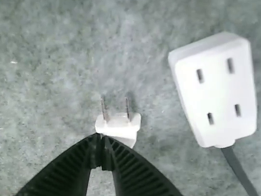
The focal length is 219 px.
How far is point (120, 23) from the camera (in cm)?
9.9
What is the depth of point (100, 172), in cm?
14.1
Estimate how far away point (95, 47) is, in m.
0.105
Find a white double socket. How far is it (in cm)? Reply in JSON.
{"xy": [215, 88], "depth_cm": 9.5}
